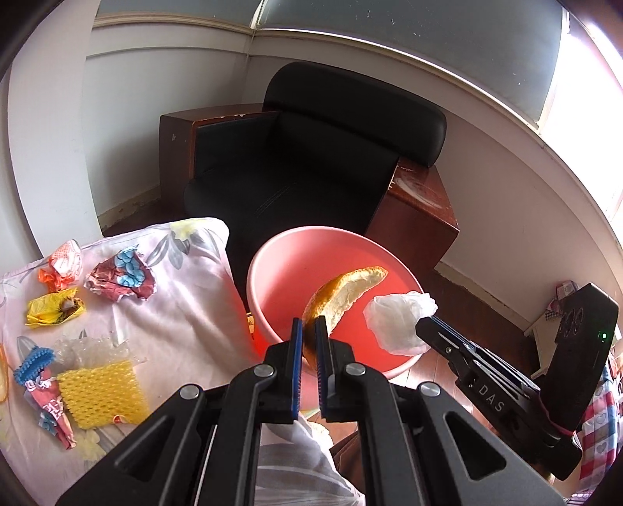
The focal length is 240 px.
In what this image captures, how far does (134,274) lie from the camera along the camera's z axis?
21.3cm

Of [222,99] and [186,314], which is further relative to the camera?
[222,99]

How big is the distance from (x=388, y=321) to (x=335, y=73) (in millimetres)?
1069

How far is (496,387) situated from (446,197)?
63.2 centimetres

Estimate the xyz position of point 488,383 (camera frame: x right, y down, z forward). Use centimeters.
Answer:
(9.5, 6.4, 8.9)

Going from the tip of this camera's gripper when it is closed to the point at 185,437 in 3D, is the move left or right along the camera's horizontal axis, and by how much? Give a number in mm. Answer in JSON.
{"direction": "left", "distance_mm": 32}

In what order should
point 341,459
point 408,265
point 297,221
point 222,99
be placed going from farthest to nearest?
point 222,99
point 297,221
point 408,265
point 341,459

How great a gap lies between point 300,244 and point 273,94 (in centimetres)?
92.6

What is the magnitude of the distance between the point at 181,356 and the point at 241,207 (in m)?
0.482

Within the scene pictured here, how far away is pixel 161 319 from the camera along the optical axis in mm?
210

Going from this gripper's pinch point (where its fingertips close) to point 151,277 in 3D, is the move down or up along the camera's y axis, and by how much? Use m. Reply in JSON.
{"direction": "up", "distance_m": 0.021}

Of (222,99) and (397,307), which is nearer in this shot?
(397,307)

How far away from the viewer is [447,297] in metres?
1.150

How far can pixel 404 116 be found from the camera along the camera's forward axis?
0.767 meters

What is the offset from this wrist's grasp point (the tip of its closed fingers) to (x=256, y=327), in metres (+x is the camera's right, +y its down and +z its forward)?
(-0.051, 0.026, 0.093)

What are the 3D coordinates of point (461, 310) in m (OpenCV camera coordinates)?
(0.831, 0.255, 1.106)

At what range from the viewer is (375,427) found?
0.049 meters

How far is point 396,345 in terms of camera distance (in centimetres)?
19.2

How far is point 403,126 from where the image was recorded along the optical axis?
78.1 centimetres

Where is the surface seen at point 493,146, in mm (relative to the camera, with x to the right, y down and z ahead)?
(835, -534, 754)

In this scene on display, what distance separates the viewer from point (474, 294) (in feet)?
4.060

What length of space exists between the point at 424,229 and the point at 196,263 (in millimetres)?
424

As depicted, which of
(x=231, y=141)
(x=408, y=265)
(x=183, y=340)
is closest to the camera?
(x=183, y=340)

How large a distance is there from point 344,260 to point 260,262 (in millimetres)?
149

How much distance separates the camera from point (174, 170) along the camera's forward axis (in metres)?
0.655

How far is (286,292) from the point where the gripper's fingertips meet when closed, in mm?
262

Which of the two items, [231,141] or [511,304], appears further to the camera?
[511,304]
